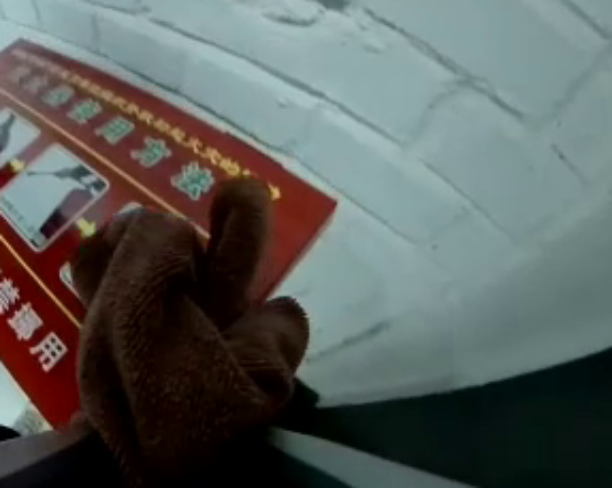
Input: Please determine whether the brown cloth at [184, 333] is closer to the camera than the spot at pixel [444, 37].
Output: yes
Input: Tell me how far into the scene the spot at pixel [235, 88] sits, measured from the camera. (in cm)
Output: It's about 23.9 cm away.
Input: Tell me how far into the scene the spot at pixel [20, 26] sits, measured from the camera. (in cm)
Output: Estimated at 28.1 cm.
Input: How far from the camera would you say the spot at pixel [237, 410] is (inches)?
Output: I'd say 3.0 in.
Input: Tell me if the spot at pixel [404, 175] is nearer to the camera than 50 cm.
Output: yes
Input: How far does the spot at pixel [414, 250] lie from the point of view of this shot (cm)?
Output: Maybe 26.1 cm.
